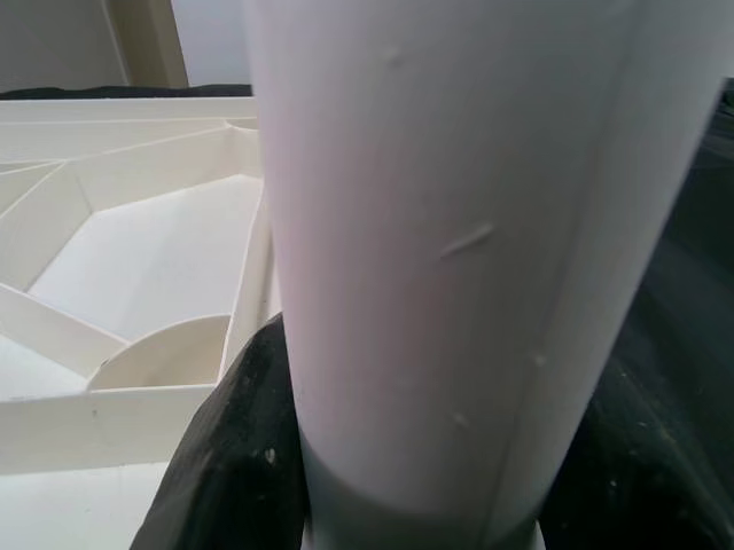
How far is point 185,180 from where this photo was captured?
0.286 meters

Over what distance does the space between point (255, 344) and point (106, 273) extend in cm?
17.2

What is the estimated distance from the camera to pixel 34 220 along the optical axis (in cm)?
23.6

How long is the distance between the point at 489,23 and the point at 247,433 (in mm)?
52

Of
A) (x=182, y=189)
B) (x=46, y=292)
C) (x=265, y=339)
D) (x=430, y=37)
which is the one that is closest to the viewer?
(x=430, y=37)

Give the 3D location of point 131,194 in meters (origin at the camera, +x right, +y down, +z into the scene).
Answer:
(-0.142, -0.045, 0.273)

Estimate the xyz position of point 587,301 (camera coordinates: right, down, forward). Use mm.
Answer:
(26, 4, 55)

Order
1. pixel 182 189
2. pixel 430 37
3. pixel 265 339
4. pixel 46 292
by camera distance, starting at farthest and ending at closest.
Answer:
pixel 182 189
pixel 46 292
pixel 265 339
pixel 430 37

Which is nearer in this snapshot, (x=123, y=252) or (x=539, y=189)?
(x=539, y=189)

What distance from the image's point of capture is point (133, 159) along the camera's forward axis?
27.6cm

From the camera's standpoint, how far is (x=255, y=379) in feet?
0.208

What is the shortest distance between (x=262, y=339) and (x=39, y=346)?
0.487 ft

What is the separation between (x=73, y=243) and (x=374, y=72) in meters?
0.236

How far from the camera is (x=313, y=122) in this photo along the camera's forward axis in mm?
50

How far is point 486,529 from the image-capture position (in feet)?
0.193

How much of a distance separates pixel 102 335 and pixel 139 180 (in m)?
0.148

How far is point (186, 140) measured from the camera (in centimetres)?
29.0

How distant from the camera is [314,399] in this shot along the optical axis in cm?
5.6

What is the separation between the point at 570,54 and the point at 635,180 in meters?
0.015

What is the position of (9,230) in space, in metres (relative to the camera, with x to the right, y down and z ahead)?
(-0.179, -0.020, 0.227)

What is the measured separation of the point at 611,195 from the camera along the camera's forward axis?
0.048 m

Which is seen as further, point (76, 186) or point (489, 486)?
point (76, 186)
